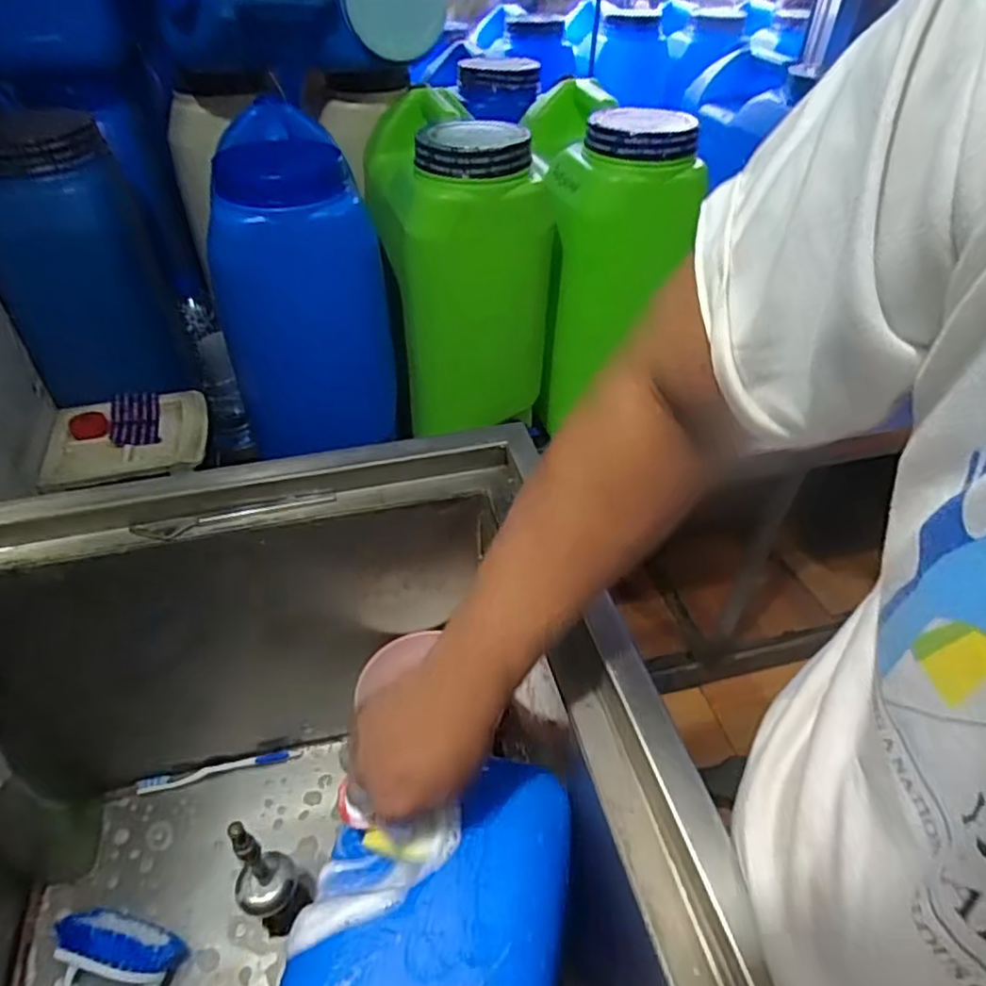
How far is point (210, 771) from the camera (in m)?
0.794
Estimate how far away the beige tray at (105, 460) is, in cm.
76.1
